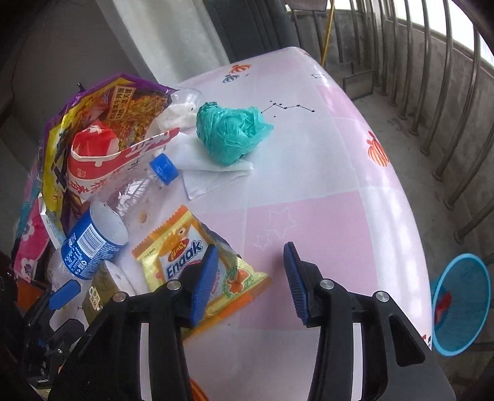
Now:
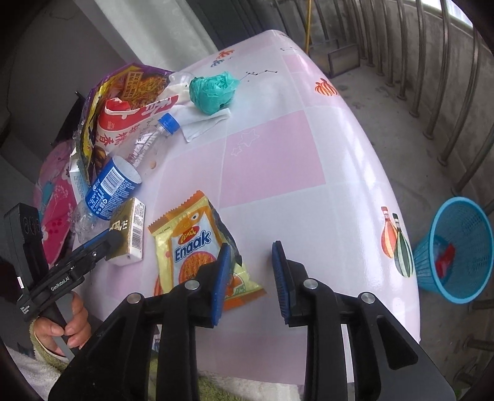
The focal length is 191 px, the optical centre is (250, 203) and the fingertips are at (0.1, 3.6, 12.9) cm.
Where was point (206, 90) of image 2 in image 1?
[224, 134]
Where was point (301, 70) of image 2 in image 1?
[346, 115]
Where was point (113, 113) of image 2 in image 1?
[82, 159]
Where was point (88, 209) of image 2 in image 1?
[65, 264]
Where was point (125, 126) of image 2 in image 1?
[102, 173]
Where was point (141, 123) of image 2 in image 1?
[127, 165]
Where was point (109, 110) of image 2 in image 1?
[76, 154]
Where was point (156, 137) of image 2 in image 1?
[146, 187]
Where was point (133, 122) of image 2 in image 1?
[114, 167]
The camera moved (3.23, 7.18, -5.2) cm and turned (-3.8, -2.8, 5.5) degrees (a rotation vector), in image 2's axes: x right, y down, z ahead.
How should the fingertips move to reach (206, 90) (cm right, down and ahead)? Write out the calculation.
Same point in image 1: (224, 134)
Lens distortion: too large to triangulate
Estimated depth ≈ 19.3 cm
Right of the camera ≈ -5.2 cm
Down from the camera ≈ -13.5 cm
From the fingertips = (right, down, depth) − fingertips = (-5.2, -13.5, 19.3) − (0.1, 3.6, 12.9) = (-5.3, -17.1, 6.4) cm
Is that point where the fingertips would close? no
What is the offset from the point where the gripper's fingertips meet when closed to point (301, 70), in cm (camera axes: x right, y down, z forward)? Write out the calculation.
Same point in image 1: (346, 115)
Lens distortion: large, but it has little effect on this depth
Corrected for the turn = (346, 115) rotated by (3.8, 2.8, -5.5) degrees = (352, 87)
Shift in x = 352 − 301 = 51 px
Pixels from centre = 352 − 250 = 102 px
Depth = (focal length × move right − pixels from centre × move ahead) / shift = (191 × 3.23 − 102 × (-5.2)) / 51 = (616.93 − (-530.4)) / 51 = 1147.33 / 51 = 22.5 cm
Right of the camera ≈ 7.5 cm
Down from the camera ≈ -19.9 cm
From the fingertips = (right, down, depth) − fingertips = (7.5, -19.9, 22.5) − (0.1, 3.6, 12.9) = (7.4, -23.5, 9.6) cm
Is that point where the fingertips would close? no
